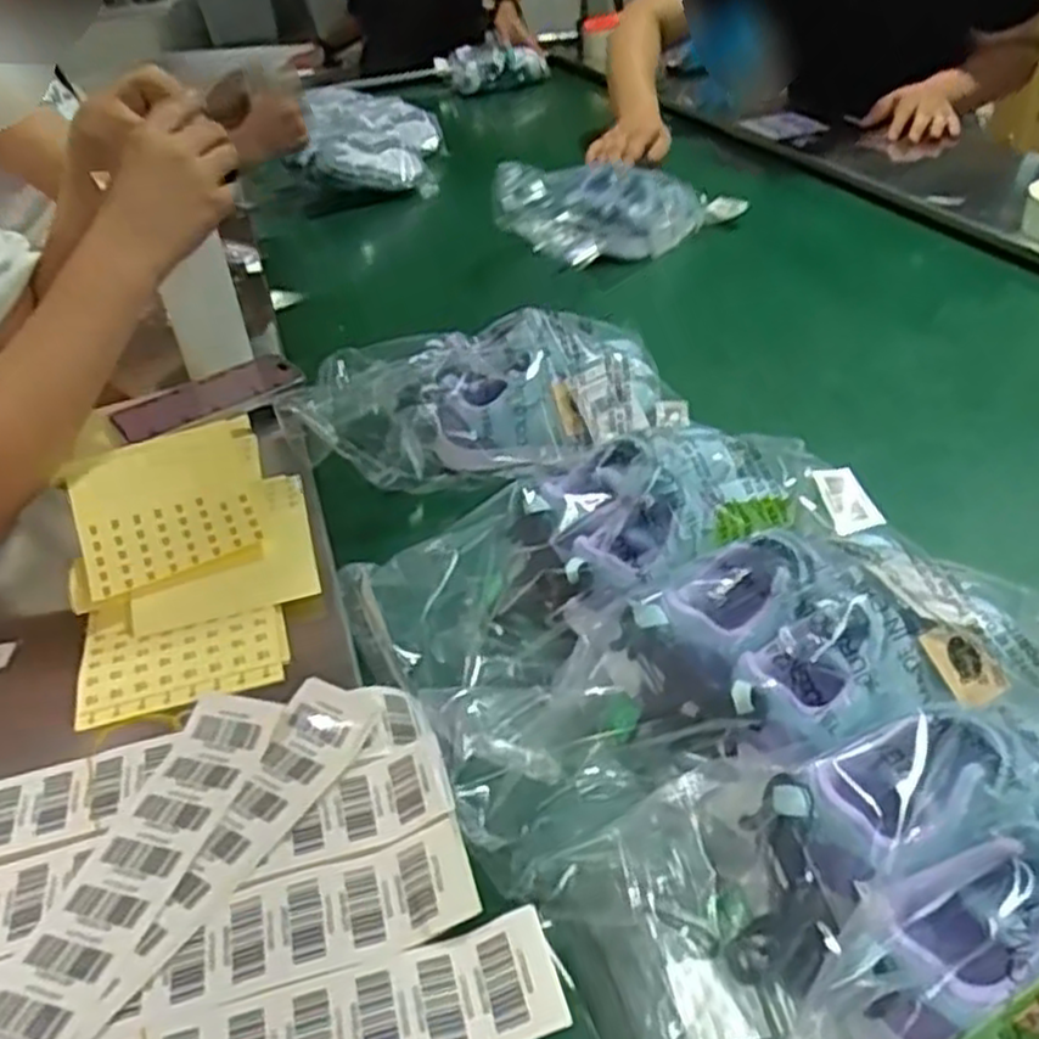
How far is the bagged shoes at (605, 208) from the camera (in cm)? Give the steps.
Edges: (493, 200), (748, 208)
Actual span ≈ 30.8 cm
Apparent span = √((748 − 493)² + (208 − 200)²) = 255 px
Focal length ≈ 920 px
Distance = focal length × actual span / apparent span = 920 × 30.8 / 255 = 111.1 cm
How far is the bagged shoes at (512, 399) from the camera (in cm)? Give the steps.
Edges: (311, 438), (653, 360)
Actual span ≈ 29.2 cm
Apparent span = √((653 − 311)² + (438 − 360)²) = 351 px
Distance = focal length × actual span / apparent span = 920 × 29.2 / 351 = 76.5 cm
